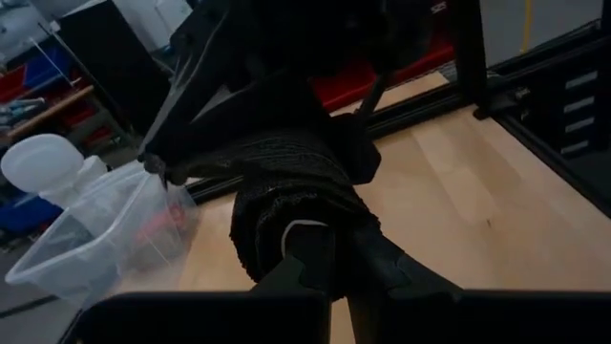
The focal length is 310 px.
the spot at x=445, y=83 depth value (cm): 58
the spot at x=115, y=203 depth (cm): 56
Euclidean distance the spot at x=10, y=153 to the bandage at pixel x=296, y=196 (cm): 269
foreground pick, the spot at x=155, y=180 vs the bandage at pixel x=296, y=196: bandage at pixel x=296, y=196
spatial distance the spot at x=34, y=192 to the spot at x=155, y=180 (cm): 234
